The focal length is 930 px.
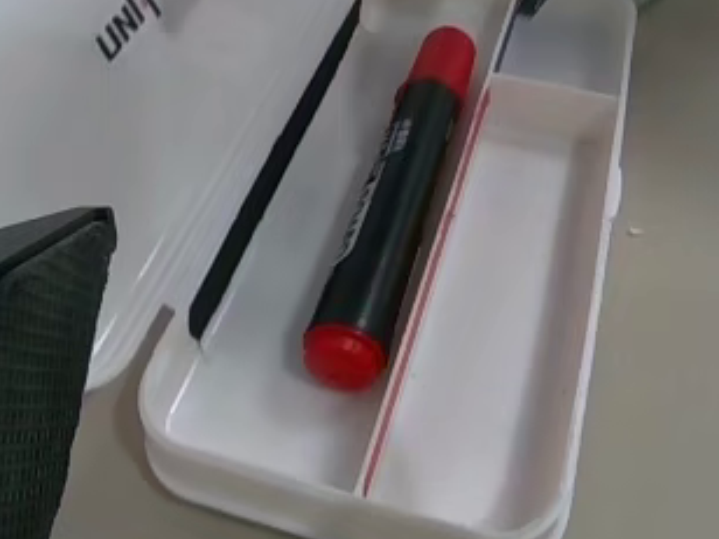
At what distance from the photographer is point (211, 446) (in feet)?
0.61

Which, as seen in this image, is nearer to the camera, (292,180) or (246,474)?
(246,474)

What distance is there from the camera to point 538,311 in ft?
0.67

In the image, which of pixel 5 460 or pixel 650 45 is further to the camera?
pixel 650 45

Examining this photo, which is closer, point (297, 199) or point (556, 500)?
point (556, 500)

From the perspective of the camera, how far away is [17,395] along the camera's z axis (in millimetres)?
77

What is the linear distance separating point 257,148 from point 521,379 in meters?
0.09

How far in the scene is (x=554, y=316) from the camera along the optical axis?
0.670ft

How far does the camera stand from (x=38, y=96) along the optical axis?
0.18 m

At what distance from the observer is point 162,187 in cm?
20.1

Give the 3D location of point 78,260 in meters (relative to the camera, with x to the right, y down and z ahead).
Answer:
(-0.028, -0.001, 0.094)

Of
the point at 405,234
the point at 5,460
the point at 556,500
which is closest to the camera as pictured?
the point at 5,460

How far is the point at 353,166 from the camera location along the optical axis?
0.24m

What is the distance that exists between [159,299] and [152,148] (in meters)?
0.03

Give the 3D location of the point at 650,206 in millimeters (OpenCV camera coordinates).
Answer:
(72, -16, 230)

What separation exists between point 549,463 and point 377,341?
1.63 inches

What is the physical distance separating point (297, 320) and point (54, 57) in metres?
0.08

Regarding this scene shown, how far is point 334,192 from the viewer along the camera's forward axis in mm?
233

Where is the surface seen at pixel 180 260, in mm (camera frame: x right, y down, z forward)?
(-39, -2, 201)

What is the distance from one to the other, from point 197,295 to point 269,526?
2.14 inches

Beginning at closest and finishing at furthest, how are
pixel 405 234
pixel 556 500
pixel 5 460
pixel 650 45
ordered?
pixel 5 460
pixel 556 500
pixel 405 234
pixel 650 45

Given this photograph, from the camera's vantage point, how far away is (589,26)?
0.888 ft
